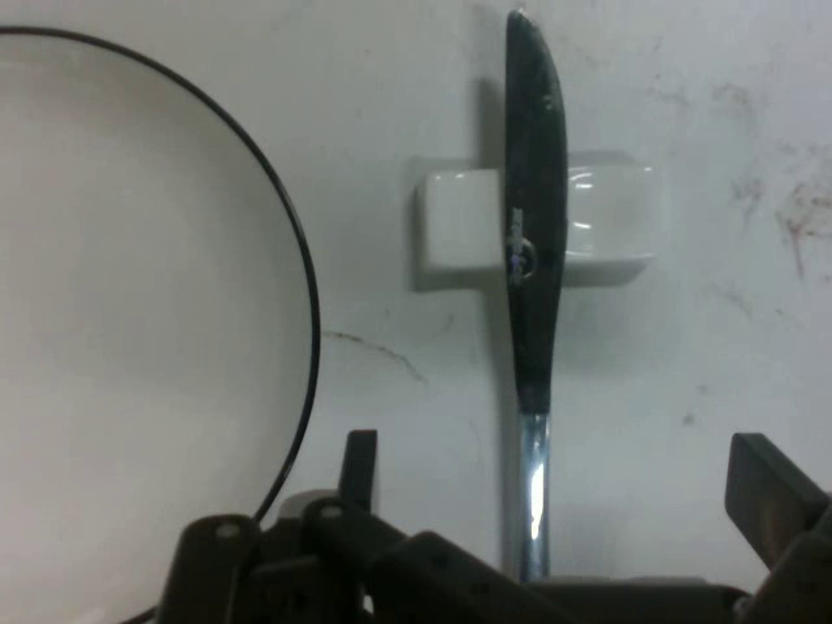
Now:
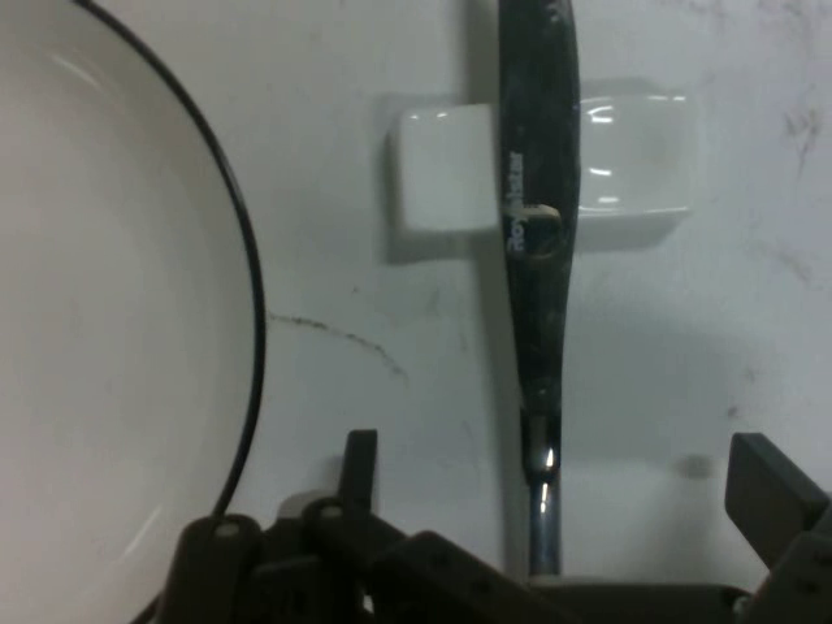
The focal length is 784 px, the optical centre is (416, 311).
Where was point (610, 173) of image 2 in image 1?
[590, 227]
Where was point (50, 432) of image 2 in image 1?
[137, 420]
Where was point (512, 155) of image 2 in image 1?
[514, 210]
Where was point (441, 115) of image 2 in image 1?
[459, 176]
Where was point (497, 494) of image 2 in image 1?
[496, 481]
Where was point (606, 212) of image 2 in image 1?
[588, 257]
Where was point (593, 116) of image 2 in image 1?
[577, 182]
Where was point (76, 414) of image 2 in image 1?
[159, 406]
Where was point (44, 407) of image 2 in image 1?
[134, 400]
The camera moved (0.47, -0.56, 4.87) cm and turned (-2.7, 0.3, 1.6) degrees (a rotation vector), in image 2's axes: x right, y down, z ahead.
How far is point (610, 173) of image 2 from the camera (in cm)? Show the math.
Match in image 1: (590, 227)
Lens distortion: small
With the camera's turn undone = (590, 227) rotated by (2.7, -0.3, -1.6) degrees = (584, 185)
Disparity in x = 584 - 610 = -26 px
Pixels from centre = 584 - 416 = 168 px
Depth = (focal length × move right - pixels from centre × move ahead) / disparity = (784 × 0.47 - 168 × 4.87) / (-26) = (368.48 - 818.16) / (-26) = -449.68 / (-26) = 17.3 cm
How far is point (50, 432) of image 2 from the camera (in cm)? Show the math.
Match in image 1: (137, 420)
Lens distortion: small
With the camera's turn undone = (137, 420) rotated by (2.7, -0.3, -1.6) degrees = (137, 390)
Disparity in x = 137 - 50 = 87 px
Pixels from centre = 137 - 416 = -279 px
Depth = (focal length × move right - pixels from centre × move ahead) / disparity = (784 × 0.47 - (-279) × 4.87) / 87 = (368.48 - (-1358.73)) / 87 = 1727.21 / 87 = 19.9 cm
